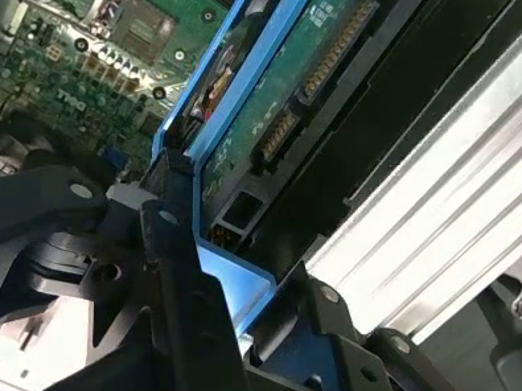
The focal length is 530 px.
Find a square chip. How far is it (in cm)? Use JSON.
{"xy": [143, 28], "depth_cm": 41.9}
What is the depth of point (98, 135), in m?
0.469
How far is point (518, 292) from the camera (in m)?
0.955
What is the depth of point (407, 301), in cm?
58.9
